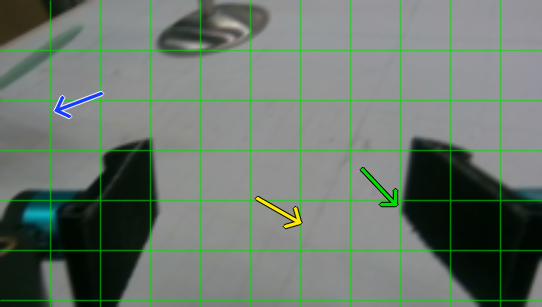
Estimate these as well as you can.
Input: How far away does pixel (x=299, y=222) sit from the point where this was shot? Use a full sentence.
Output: Looking through the camera, pixel (x=299, y=222) is about 0.212m away.
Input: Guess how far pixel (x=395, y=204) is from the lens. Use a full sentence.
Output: Relative to the camera, pixel (x=395, y=204) sits at a depth of 0.213m.
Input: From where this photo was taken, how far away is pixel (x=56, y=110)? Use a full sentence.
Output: Pixel (x=56, y=110) is at a depth of 0.362m.
